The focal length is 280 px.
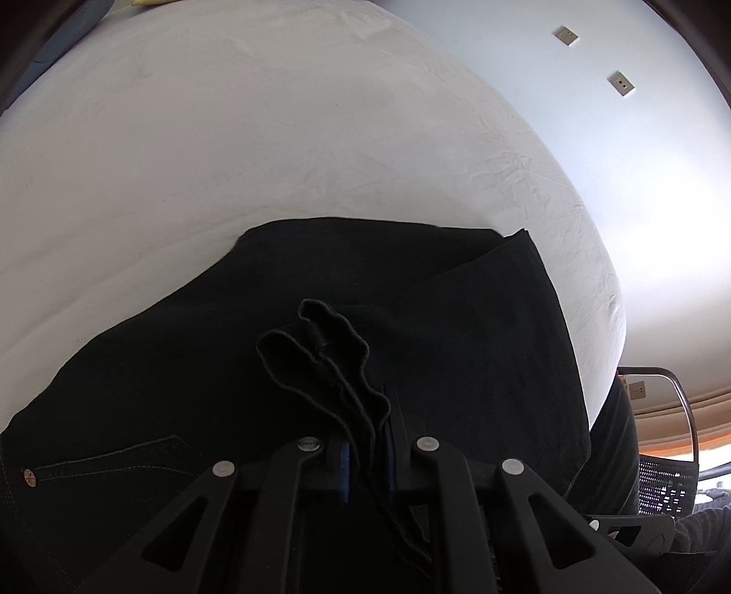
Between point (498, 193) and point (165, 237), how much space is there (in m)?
0.34

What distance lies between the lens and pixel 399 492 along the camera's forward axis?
0.06 metres

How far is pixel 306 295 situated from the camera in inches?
5.71

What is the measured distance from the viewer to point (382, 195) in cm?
21.7

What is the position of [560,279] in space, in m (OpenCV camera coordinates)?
(0.246, -0.046, 0.300)

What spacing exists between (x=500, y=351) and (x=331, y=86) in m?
0.33

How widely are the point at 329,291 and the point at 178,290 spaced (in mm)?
85

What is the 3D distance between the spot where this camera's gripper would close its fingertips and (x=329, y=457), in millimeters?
58

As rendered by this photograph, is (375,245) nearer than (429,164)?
Yes

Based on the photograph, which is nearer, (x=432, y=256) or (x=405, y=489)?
(x=405, y=489)

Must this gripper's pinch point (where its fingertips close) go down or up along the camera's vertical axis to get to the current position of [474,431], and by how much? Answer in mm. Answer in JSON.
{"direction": "down", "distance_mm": 39}

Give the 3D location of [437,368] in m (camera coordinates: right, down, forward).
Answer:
(0.040, 0.031, 0.158)

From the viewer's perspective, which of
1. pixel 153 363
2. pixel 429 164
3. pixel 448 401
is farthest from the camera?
pixel 429 164

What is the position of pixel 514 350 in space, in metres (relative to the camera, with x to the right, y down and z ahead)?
(0.109, 0.026, 0.189)

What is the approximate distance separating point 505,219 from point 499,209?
14 millimetres

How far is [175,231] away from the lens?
0.480 feet

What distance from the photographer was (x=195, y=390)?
112 mm

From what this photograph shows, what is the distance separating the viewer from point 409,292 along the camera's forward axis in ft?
0.55

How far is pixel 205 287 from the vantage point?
132 mm

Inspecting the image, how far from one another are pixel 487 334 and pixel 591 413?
25.5 cm

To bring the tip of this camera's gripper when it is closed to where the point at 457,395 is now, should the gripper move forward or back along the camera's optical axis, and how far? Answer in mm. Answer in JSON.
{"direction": "forward", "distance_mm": 30}

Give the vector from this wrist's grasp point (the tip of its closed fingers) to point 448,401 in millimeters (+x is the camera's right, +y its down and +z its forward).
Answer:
(48, 16, 26)

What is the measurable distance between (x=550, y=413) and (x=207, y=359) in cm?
25.6

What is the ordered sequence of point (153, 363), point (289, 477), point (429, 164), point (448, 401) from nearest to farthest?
point (289, 477) < point (153, 363) < point (448, 401) < point (429, 164)

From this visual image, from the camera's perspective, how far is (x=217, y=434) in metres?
0.11

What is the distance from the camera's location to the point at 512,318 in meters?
0.19

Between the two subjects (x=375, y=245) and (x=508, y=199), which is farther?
(x=508, y=199)
